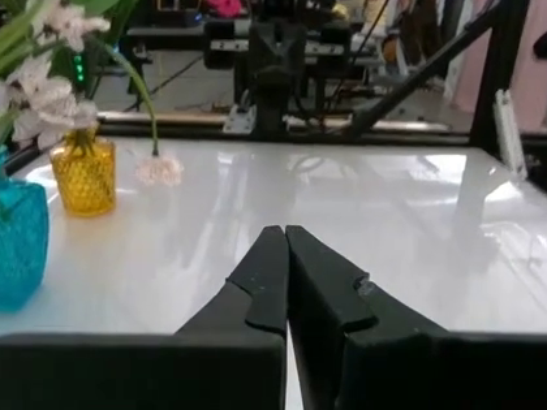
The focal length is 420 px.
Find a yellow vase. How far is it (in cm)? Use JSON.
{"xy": [82, 158], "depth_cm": 47.5}
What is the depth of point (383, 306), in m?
0.07
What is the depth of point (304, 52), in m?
0.53
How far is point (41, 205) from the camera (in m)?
0.35
